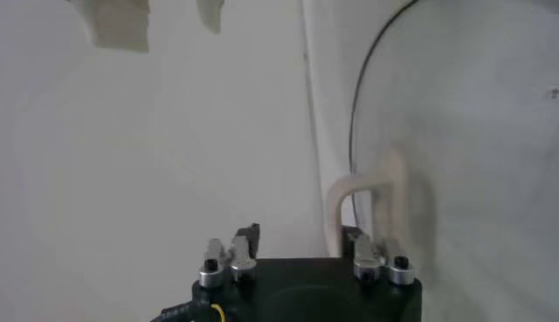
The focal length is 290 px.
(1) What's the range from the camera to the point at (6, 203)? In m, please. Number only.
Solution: 0.501
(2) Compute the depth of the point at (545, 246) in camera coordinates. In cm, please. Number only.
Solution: 11.7
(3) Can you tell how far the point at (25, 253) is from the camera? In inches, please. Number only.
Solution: 21.0
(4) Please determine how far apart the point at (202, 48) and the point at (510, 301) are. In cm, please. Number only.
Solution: 47.8
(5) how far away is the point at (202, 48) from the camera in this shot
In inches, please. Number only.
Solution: 18.3
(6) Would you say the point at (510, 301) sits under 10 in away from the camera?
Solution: Yes.
